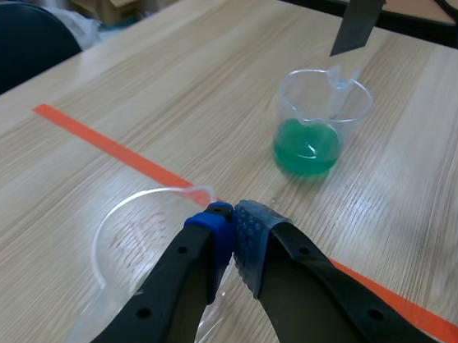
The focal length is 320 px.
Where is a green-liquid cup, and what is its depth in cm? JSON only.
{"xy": [323, 107], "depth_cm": 35.7}
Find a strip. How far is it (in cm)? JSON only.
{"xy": [440, 328], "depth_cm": 26.5}
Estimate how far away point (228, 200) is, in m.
0.342
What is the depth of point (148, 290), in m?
0.066
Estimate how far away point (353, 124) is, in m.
0.323
